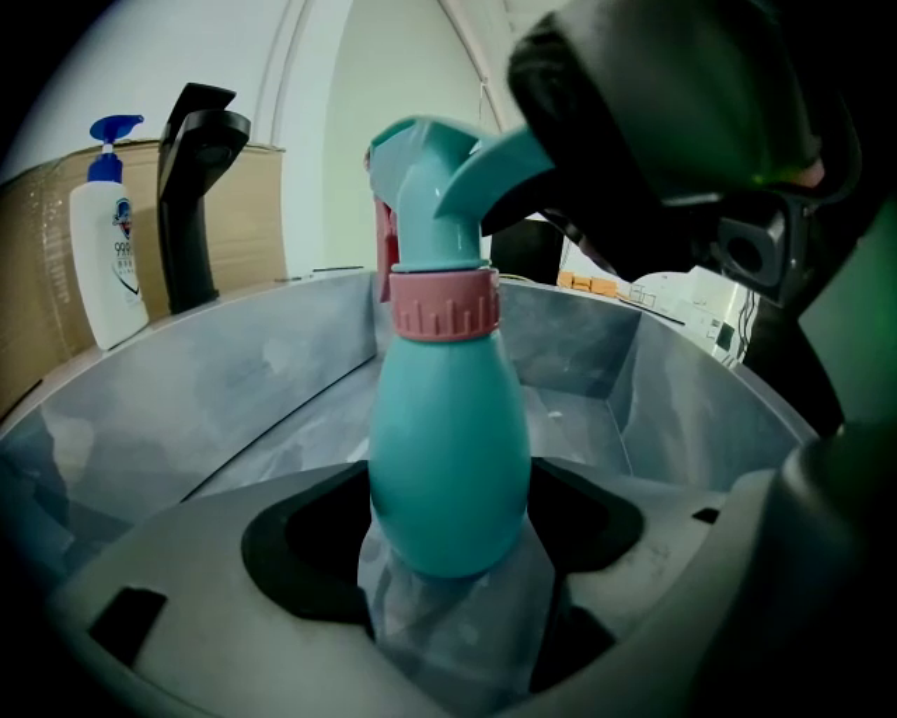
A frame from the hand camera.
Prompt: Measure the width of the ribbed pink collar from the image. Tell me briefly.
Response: Side to side, the width of the ribbed pink collar is about 1.6 cm.

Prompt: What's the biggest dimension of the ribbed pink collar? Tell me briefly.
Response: The physical length of the ribbed pink collar comes to roughly 2.8 cm.

